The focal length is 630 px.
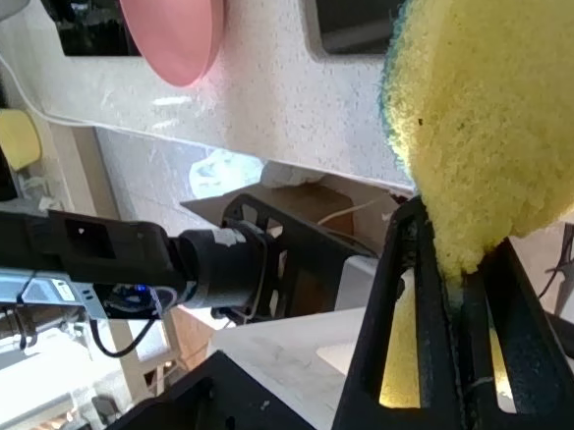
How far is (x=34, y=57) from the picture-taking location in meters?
1.186

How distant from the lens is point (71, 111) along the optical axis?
113.3cm

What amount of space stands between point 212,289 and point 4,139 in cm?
86.1

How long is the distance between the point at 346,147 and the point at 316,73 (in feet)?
0.227

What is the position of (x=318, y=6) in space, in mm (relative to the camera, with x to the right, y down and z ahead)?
(29, -179, 553)

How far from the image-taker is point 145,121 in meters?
0.891

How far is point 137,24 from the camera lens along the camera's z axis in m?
0.754

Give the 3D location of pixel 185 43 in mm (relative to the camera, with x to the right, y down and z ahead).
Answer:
(-102, -178, 689)

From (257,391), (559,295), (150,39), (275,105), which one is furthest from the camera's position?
(559,295)

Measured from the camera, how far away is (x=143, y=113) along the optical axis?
0.884 meters

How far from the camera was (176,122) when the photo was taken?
2.669ft

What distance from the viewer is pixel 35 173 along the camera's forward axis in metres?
1.391

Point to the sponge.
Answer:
(528,76)

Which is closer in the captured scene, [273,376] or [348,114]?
[273,376]

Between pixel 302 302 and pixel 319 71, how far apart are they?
0.257 metres

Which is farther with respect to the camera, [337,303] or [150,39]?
[150,39]

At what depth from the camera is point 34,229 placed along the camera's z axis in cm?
55.9

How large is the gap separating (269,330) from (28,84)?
3.402ft
